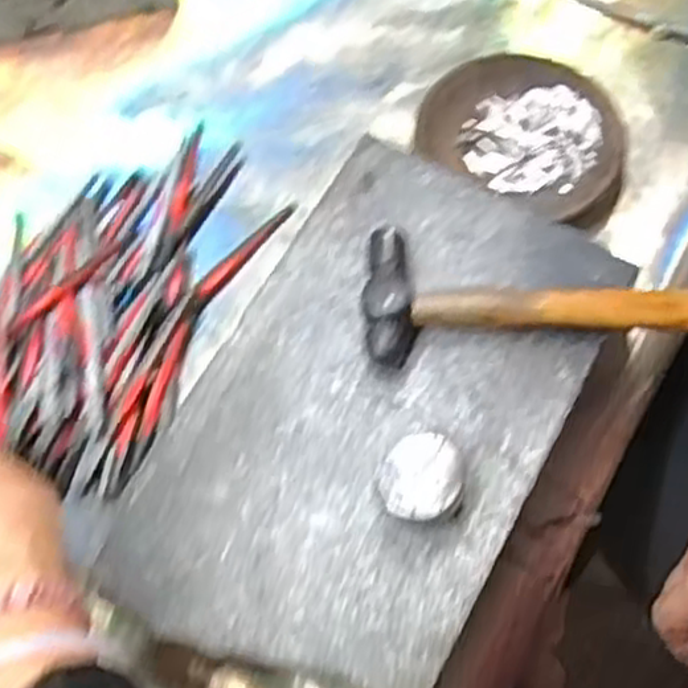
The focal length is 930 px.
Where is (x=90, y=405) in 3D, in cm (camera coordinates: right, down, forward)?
(-12.0, 3.0, 46.5)

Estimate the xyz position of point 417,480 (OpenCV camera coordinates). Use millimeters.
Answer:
(30, 55, 367)

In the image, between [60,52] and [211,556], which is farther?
[60,52]

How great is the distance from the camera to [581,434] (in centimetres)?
46.1

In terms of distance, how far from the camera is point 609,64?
54.0cm

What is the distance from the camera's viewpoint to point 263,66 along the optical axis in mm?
567

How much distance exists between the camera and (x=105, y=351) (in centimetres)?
47.9

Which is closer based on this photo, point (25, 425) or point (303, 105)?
point (25, 425)

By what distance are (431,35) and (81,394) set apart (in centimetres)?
29.7

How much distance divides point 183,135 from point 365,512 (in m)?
0.261

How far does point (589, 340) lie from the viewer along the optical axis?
0.407 meters

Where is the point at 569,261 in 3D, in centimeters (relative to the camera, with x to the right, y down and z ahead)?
(10.5, -3.8, 42.4)

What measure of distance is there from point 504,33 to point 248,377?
28.1cm

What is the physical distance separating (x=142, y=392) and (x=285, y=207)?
12.6cm

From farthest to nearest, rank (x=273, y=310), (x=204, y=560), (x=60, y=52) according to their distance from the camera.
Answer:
1. (x=60, y=52)
2. (x=273, y=310)
3. (x=204, y=560)

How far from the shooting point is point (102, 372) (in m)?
0.471

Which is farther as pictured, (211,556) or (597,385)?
(597,385)

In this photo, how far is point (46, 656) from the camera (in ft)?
1.012

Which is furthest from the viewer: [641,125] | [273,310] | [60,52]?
[60,52]

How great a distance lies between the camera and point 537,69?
53.4 centimetres

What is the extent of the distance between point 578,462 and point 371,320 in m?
0.136

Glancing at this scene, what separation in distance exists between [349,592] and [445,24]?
14.23 inches

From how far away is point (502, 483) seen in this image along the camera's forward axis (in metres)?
0.384
